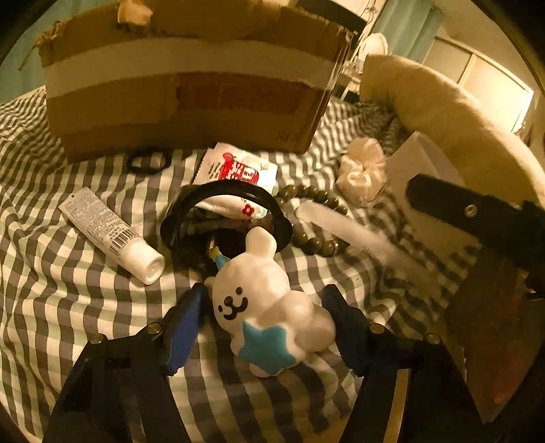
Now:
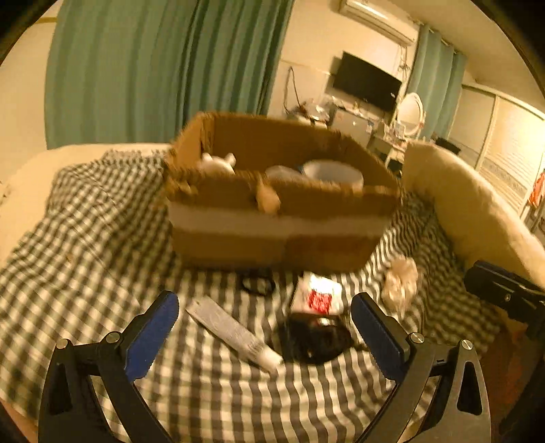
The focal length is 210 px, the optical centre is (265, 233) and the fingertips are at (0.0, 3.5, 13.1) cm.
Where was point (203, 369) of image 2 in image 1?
[53, 277]
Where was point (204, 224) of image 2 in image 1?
[74, 79]
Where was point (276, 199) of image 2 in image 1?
[147, 11]
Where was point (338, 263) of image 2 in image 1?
[267, 132]
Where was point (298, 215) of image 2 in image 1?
[183, 35]
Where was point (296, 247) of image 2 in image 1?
[196, 98]
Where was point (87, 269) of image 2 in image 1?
out of view
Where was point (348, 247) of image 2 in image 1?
[278, 103]
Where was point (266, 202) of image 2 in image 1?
[131, 14]
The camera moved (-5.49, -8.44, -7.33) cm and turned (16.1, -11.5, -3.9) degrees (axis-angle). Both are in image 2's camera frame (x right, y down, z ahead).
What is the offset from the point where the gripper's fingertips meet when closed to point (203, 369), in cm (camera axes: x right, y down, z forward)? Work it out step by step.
Same point in image 1: (53, 277)
Lens distortion: too large to triangulate
Estimated depth: about 16.3 cm
Right of the camera: about -5.9 cm
Down from the camera: about 13.0 cm
Offset = (right, down, depth) - fingertips = (-5.9, 13.0, 16.3) - (0.0, 3.5, 13.1) = (-5.9, 9.5, 3.2) cm
Between the fingers? no
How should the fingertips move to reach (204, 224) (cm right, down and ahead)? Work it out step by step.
Same point in image 1: (74, 79)
Lens distortion: too large to triangulate
Estimated depth: about 19.5 cm
Right of the camera: about -5.8 cm
Down from the camera: about -0.9 cm
Offset = (right, down, depth) - fingertips = (-5.8, -0.9, 19.5) - (0.0, 3.5, 13.1) = (-5.8, -4.4, 6.4) cm
Between the fingers? no
